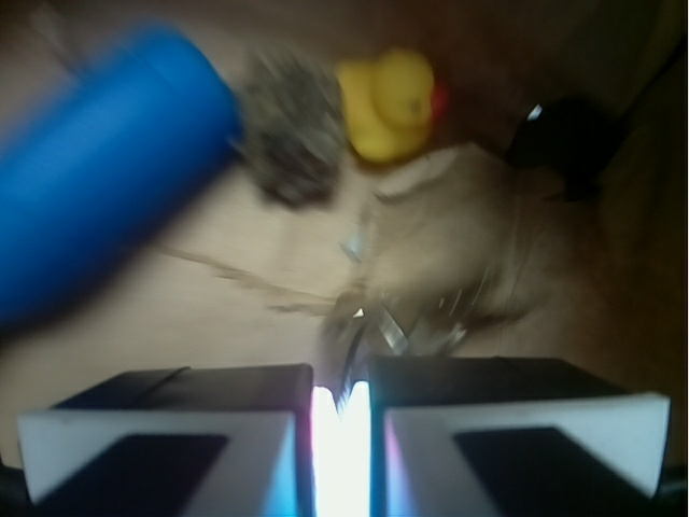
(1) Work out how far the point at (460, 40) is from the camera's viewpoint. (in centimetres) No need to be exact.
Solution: 10 cm
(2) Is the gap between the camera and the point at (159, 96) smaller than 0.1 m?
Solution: yes
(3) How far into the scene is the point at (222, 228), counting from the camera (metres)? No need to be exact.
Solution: 0.10 m
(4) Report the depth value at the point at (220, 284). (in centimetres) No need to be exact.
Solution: 10 cm
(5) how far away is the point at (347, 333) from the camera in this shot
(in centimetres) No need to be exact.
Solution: 11 cm
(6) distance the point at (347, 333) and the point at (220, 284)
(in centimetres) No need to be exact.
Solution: 4 cm
